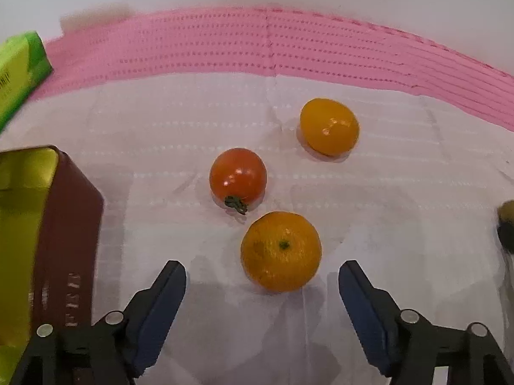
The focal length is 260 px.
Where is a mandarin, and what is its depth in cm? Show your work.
Location: (280, 250)
Opposite edges: (255, 282), (308, 221)
Apparent span = √((308 - 255)² + (282 - 221)²) = 81 px
Actual span ≈ 3.6 cm
Depth = focal length × actual span / apparent span = 260 × 3.6 / 81 = 11.6 cm
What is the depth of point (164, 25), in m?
0.240
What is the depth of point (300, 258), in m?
0.110
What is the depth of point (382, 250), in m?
0.140
